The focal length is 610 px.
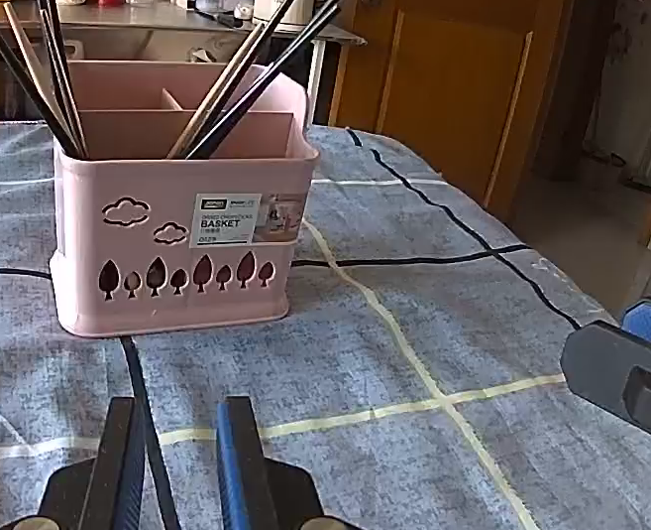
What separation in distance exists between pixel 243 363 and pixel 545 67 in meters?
1.865

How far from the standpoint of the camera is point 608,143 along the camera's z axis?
351.1 centimetres

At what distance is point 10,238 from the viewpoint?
0.393m

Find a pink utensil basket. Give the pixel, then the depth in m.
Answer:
(182, 246), 0.337 m

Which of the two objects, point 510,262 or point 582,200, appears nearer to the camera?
point 510,262

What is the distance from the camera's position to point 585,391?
0.140 meters

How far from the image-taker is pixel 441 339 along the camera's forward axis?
404 mm

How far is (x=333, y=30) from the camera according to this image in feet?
4.710

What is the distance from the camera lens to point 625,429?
36.3 centimetres

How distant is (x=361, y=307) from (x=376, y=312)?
1.2 cm

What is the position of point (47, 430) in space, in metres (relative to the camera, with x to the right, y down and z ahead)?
(-0.130, 0.081, 0.263)

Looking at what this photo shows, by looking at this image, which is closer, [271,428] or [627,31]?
[271,428]

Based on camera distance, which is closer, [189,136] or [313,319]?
[189,136]

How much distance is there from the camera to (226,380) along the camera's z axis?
1.081ft

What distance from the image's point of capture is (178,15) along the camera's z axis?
4.513ft

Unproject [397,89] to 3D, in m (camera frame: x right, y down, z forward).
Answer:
(0.217, -0.486, 1.672)

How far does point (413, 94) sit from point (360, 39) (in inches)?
13.89

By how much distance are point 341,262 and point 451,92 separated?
1.435 metres
